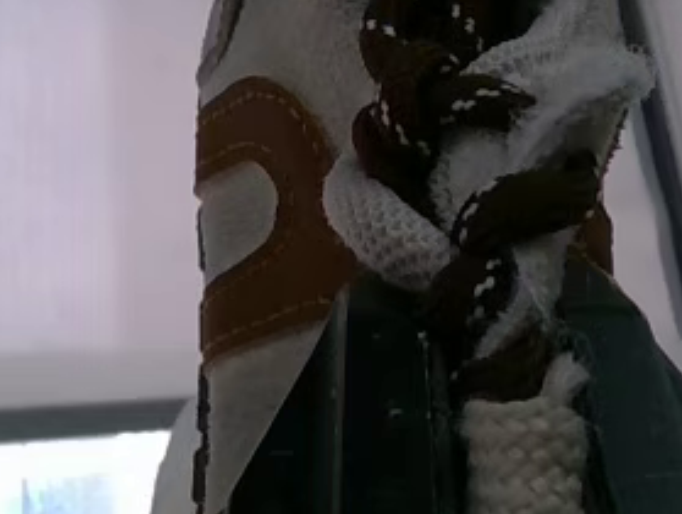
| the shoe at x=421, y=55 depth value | 8.2 centimetres |
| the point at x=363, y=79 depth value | 9.0 centimetres |
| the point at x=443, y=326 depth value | 7.3 centimetres |
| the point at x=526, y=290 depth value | 7.2 centimetres |
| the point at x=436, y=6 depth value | 9.2 centimetres |
